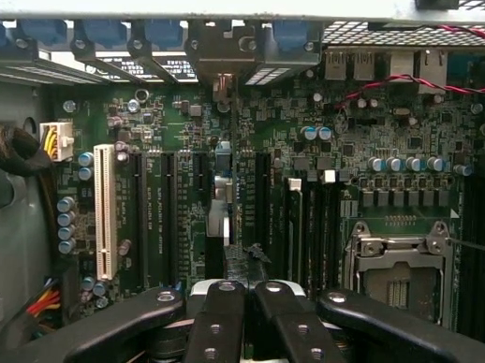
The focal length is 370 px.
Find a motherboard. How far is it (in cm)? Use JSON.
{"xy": [333, 181], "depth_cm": 22.8}
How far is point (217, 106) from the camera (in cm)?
24.0
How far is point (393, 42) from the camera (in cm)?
19.8
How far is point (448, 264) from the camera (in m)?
0.253
